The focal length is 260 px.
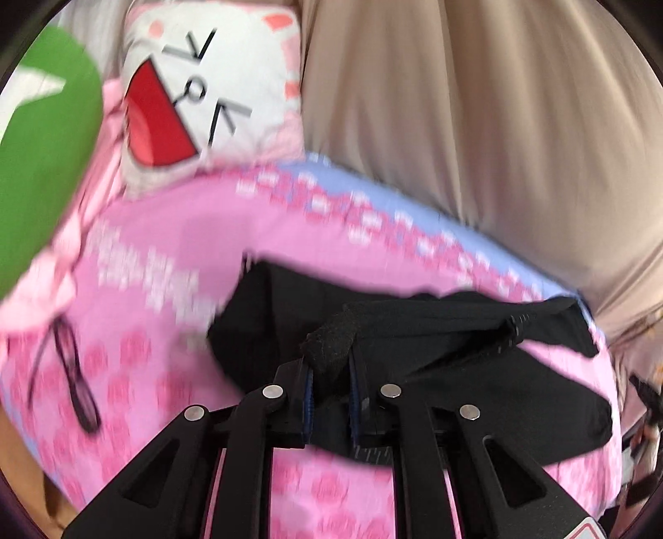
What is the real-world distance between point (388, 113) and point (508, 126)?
0.23m

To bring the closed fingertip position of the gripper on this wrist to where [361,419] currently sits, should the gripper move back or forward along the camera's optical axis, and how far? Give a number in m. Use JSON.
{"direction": "back", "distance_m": 0.064}

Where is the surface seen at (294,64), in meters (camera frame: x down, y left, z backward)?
(-0.403, 0.072, -0.350)

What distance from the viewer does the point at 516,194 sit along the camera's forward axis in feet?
1.31

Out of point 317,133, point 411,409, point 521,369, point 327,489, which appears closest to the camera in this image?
point 411,409

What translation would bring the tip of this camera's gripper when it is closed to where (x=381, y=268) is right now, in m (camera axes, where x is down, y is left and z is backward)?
(-0.049, -0.072, -0.239)

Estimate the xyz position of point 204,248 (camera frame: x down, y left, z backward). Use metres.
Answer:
(-0.038, 0.161, -0.292)

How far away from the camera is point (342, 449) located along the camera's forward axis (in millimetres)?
179

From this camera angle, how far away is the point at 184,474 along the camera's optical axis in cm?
4.0

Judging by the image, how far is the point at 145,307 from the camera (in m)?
0.22

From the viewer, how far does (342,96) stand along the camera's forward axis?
412 mm

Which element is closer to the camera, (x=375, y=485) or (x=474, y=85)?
(x=375, y=485)

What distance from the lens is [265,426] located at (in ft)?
0.20

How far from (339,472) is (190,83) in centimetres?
51.3

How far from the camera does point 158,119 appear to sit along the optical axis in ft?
0.85

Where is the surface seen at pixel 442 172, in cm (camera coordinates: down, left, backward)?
(-21.9, -22.6, -46.0)

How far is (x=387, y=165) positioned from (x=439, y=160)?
0.382ft

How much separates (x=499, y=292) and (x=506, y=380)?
0.24m

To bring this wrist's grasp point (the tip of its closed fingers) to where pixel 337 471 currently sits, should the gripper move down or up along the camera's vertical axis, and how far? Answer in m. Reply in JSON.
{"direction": "down", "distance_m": 0.134}

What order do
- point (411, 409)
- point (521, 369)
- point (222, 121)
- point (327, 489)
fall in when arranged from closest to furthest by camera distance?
1. point (411, 409)
2. point (327, 489)
3. point (521, 369)
4. point (222, 121)

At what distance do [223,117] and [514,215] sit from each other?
595 millimetres

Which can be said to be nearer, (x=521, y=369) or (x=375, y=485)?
(x=375, y=485)

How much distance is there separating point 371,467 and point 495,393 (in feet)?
0.56

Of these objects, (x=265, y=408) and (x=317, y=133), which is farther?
(x=317, y=133)

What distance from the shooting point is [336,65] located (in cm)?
35.9

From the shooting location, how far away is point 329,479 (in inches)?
6.68

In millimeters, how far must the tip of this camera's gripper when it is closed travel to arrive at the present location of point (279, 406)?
62
